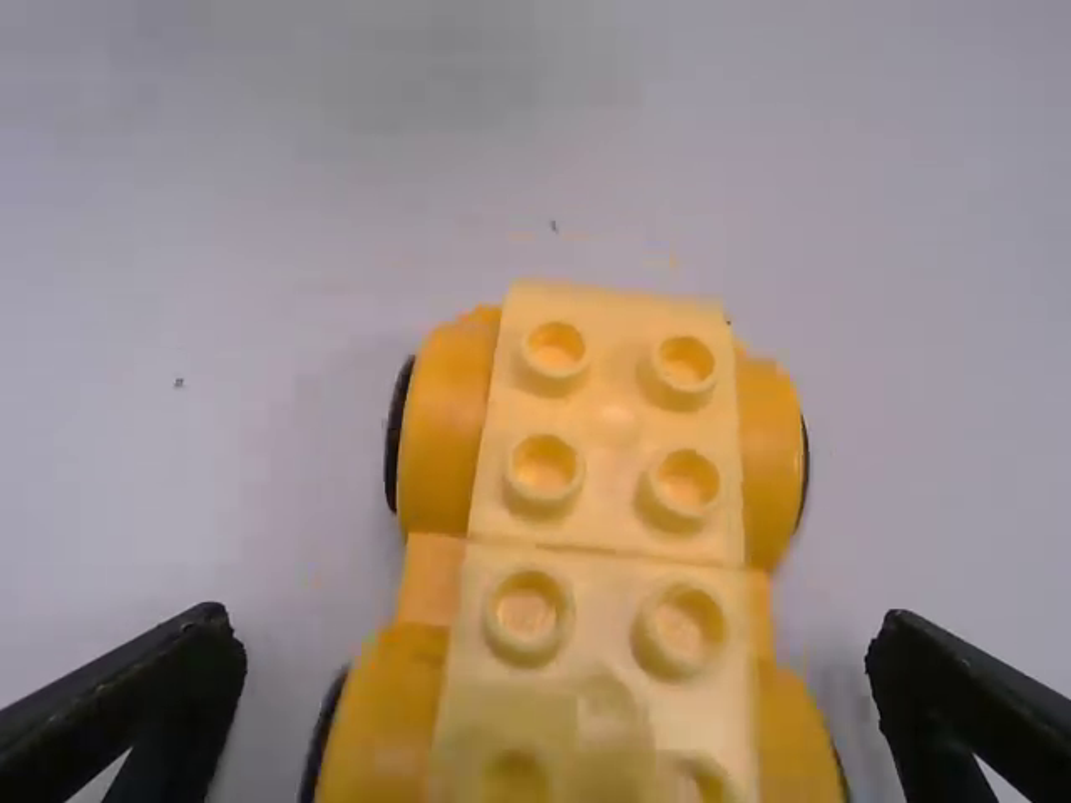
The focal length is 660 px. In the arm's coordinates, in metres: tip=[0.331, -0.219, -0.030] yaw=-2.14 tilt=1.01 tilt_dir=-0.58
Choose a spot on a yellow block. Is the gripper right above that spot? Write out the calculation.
Yellow block: at (608, 447)
Going straight down, the gripper lands at: (553, 644)
Gap right in the picture ~ 0.006 m
Gap up in the picture ~ 0.017 m
Picture right, in the arm's axes = (cos(yaw), sin(yaw)) = (cos(-2.14), sin(-2.14)) = (-0.539, -0.842)
Picture up, in the arm's axes = (-sin(yaw), cos(yaw)) = (0.842, -0.539)
Move = gap right * picture right + gap up * picture up = 0.006 * (-0.539, -0.842) + 0.017 * (0.842, -0.539) = (0.011, -0.014) m
New position = tip + move = (0.331, -0.219) + (0.011, -0.014) = (0.342, -0.233) m
Length of the move = sqrt(0.011**2 + (-0.014)**2) = 0.018 m
Lined up (within 0.02 m)? 0.018 < 0.02, so yes
